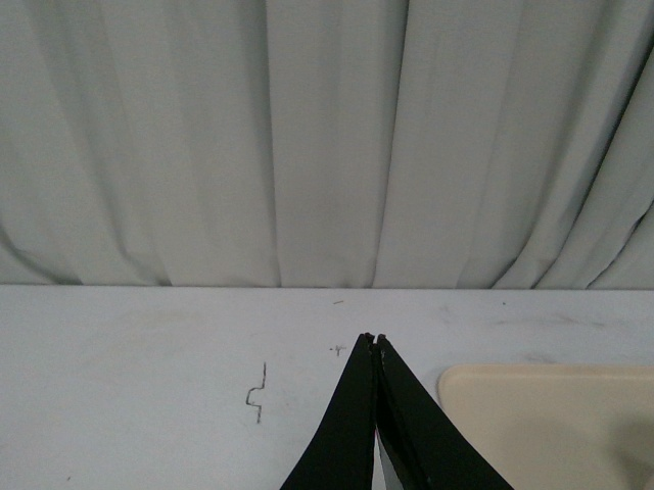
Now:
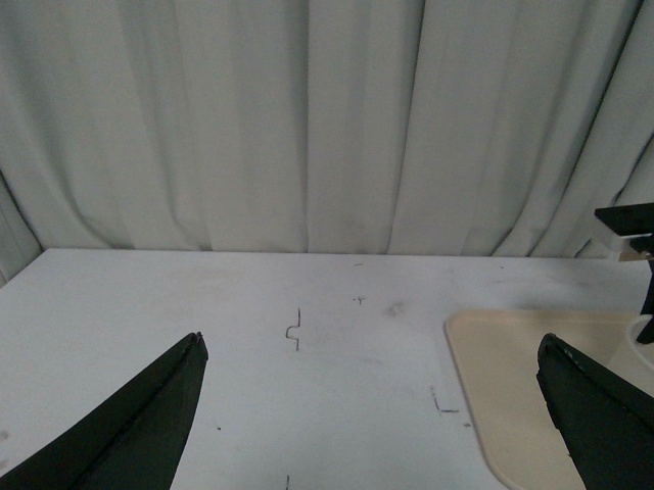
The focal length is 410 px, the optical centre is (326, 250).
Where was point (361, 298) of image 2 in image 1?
[339, 348]
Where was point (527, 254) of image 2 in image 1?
[533, 286]
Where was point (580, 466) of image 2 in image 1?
on the gripper
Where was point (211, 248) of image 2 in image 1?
[170, 283]
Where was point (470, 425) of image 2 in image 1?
out of view
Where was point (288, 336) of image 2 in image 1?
[249, 402]
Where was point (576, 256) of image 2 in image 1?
[589, 287]
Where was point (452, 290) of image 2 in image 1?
[446, 335]
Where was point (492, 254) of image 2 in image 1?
[492, 286]
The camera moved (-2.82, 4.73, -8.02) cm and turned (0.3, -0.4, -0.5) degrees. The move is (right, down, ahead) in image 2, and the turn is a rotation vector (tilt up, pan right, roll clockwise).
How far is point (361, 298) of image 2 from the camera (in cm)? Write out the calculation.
In image 1: (339, 348)
Lens distortion: small
With the camera's turn undone = (339, 348) rotated by (-0.3, 0.4, 0.5) degrees = (341, 350)
Shift in y = 350 - 298 = 52 px
Pixels from centre = 350 - 250 = 100 px
Depth = (focal length × move down - pixels from centre × move ahead) / shift = (410 × 4.73 - 100 × (-8.02)) / 52 = (1939.3 - (-802)) / 52 = 2741.3 / 52 = 52.7 cm
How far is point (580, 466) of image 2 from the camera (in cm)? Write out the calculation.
In image 1: it moves with the camera, so can't triangulate
Depth by eye ≈ 8.6 cm
